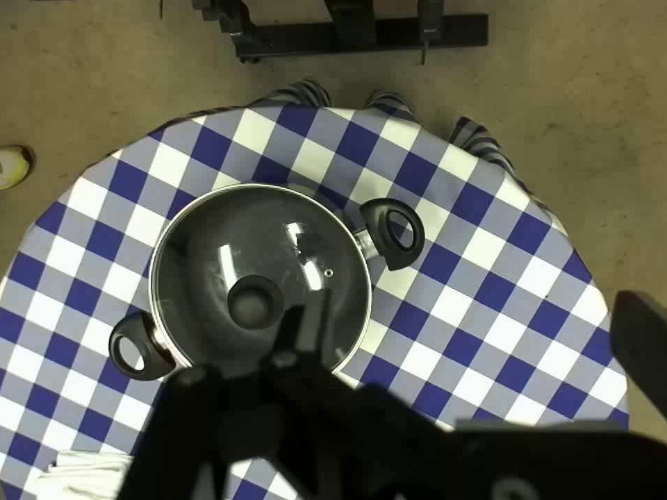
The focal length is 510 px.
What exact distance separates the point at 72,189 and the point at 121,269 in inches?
4.61

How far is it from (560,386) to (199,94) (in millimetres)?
1152

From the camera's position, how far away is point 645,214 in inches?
52.57

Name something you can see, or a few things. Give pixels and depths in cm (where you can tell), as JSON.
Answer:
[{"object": "glass lid", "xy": [276, 242]}, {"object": "round black knob", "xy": [256, 302], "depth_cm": 51.4}]

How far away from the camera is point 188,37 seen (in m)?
1.362

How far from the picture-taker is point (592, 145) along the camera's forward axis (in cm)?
131.4

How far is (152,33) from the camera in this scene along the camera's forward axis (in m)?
1.370

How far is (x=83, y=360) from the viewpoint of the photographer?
733 mm

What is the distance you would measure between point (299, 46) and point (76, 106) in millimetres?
640

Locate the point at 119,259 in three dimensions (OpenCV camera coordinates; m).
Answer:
(-0.279, 0.012, 0.696)

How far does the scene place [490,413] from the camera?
68.4cm

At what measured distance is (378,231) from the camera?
21.11 inches

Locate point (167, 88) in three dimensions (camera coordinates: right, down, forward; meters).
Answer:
(-0.437, -0.430, 1.399)

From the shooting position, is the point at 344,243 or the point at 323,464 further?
the point at 344,243

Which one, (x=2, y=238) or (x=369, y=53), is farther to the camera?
(x=2, y=238)

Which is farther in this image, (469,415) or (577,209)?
(577,209)

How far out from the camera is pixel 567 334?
2.126 ft

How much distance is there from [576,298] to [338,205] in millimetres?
329
